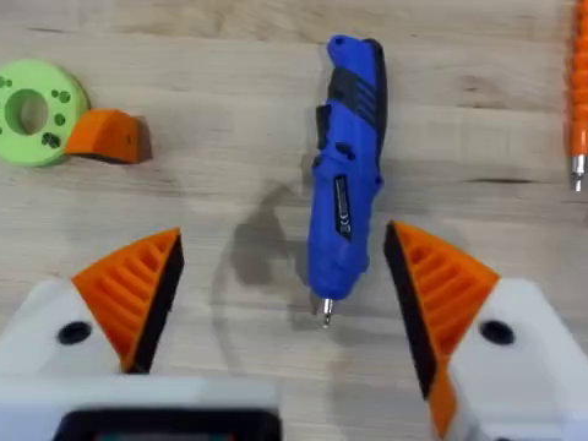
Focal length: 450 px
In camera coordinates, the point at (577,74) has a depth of 368 mm.
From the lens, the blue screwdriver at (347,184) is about 339 mm away.
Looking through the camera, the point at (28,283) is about 386 mm away.
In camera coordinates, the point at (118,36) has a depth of 378 mm.
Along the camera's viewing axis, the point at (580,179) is 380 mm out.
